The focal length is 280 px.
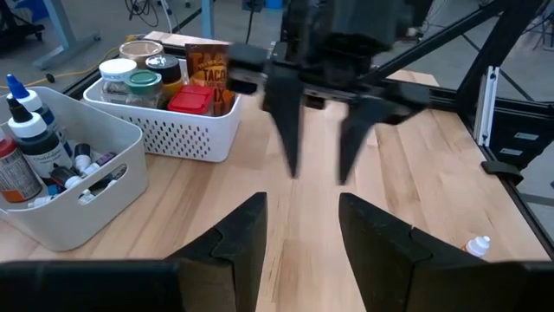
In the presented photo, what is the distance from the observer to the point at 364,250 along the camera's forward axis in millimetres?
81

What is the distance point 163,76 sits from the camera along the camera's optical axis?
1.216 feet

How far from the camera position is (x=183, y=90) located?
1.261ft

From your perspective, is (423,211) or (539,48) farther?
(539,48)

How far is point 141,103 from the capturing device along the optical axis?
0.349m

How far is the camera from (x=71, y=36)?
234.7 cm

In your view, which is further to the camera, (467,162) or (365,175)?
(467,162)

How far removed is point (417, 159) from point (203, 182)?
34.6cm

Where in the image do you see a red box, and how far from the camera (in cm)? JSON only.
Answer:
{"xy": [191, 102], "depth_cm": 36.5}

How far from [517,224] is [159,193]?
48.9cm

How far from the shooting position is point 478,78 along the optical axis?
0.549 meters

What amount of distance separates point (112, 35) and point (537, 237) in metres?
3.299

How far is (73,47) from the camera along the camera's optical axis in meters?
2.351

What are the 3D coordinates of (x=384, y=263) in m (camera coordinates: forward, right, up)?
(0.070, 0.026, -0.026)

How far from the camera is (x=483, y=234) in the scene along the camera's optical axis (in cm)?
36.7

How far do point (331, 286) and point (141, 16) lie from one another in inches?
134.38

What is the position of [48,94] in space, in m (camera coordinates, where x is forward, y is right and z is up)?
(0.355, -0.295, 0.081)

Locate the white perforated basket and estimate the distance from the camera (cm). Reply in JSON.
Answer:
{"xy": [173, 130], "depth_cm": 36.4}

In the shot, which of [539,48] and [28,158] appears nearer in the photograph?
[28,158]
